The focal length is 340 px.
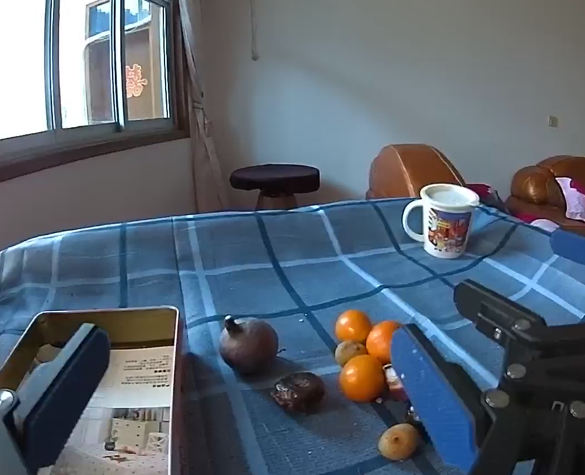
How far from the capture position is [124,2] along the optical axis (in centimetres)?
146.1

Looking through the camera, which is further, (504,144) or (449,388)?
(504,144)

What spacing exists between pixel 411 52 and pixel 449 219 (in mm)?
2275

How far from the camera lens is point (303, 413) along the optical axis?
233 millimetres

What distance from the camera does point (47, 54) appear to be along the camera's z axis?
1.052m

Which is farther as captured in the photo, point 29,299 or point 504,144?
point 504,144

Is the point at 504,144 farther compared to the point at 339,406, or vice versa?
the point at 504,144

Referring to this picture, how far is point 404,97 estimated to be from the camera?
231.4 centimetres

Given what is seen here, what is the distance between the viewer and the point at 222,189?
254.4 centimetres

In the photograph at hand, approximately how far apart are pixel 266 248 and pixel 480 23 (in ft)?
8.971

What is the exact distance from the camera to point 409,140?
2421 millimetres

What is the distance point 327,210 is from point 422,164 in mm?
1058

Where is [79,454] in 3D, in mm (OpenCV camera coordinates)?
(-144, 157, 169)

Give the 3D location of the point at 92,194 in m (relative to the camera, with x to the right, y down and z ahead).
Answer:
(-0.945, -0.205, 1.415)

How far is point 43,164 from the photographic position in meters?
1.078

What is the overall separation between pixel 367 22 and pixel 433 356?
8.794 ft

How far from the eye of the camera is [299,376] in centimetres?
24.9

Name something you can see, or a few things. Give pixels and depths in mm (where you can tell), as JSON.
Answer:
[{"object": "stem", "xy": [230, 324], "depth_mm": 263}, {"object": "blue checked cloth", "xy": [236, 261], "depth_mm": 459}, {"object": "open pink tin box", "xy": [169, 406]}]
